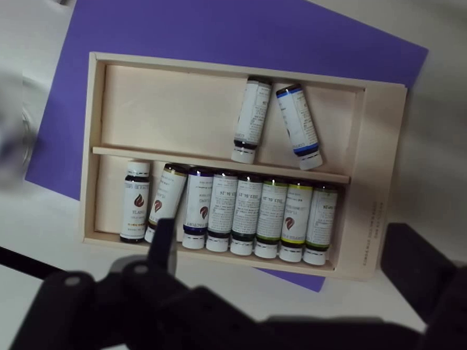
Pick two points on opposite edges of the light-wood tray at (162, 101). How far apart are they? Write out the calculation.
Physical size ≈ 28.8 cm
Edge pixels: (84, 148), (390, 183)
Apparent size = √((390 - 84)² + (183 - 148)²) = 308 px
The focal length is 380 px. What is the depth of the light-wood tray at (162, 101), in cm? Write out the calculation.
Distance = focal length · physical size / apparent size = 380 · 28.8 / 308 = 35.5 cm
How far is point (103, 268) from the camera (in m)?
0.41
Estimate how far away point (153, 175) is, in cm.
38.5
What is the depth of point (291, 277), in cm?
40.1
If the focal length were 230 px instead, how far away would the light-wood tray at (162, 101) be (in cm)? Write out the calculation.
Distance = focal length · physical size / apparent size = 230 · 28.8 / 308 = 21.5 cm
